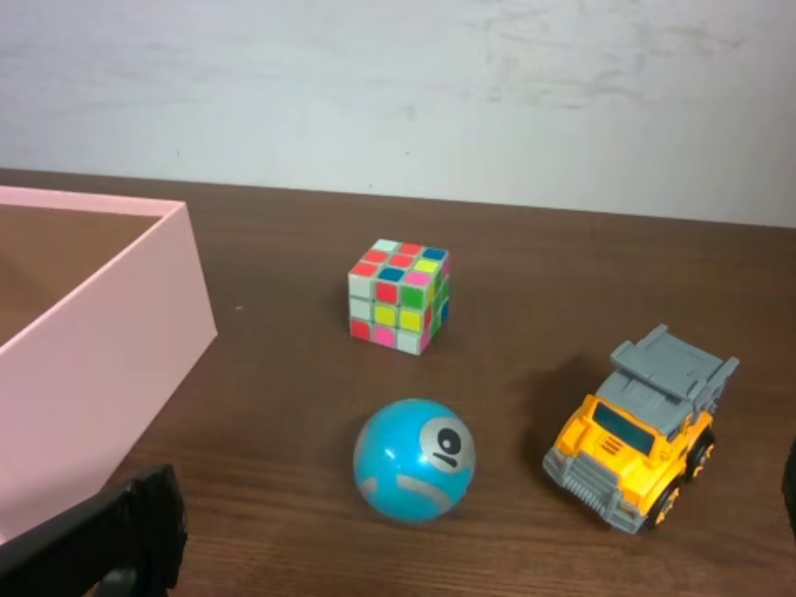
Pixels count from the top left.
> Compared to the blue ball, does the yellow toy truck lie to the left or the right in this wrist-camera image?
Right
> In the robot's view, is the blue ball wider than 10 centimetres? (yes/no)
No
> Where the colour cube at pixel x=400, y=297 is the reference, is the yellow toy truck right or left of it in the photo?
Right
> Using the blue ball as the origin, is the colour cube at pixel x=400, y=297 up or down along the image's vertical axis?
Up
